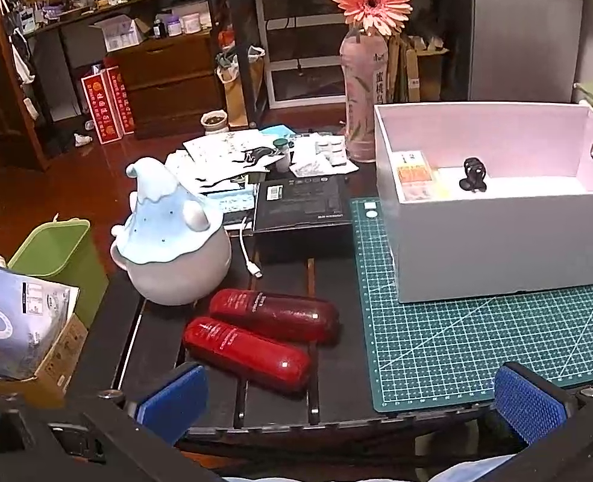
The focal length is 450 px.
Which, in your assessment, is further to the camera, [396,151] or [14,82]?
[14,82]

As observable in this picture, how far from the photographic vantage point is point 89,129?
2325 millimetres

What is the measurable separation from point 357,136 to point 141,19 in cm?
173.3

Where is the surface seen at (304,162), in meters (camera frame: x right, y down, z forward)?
(0.010, -0.111, 0.633)

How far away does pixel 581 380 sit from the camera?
0.306m

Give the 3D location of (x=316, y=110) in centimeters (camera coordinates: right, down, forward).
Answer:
(8.9, -63.6, 213.0)

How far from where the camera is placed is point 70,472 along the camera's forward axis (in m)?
0.060

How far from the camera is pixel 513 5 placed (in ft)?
4.871

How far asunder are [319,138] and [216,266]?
33.1 cm

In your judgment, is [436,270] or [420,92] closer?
[436,270]

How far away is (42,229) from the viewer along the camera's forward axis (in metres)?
1.156

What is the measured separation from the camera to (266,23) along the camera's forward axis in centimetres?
197.3

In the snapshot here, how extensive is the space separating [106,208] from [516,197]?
1.644m

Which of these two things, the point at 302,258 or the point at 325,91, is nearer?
the point at 302,258

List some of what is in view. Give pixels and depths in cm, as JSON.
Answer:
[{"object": "black box", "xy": [306, 208], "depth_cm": 47.3}, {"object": "green cutting mat", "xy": [536, 328], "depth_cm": 35.9}, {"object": "orange-and-white packet", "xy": [414, 175], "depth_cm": 48.5}, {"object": "open white box", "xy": [523, 231], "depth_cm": 34.9}]

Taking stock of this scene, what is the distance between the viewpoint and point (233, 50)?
189.4cm

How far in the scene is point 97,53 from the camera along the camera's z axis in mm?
2216

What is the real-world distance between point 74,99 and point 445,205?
264.8cm
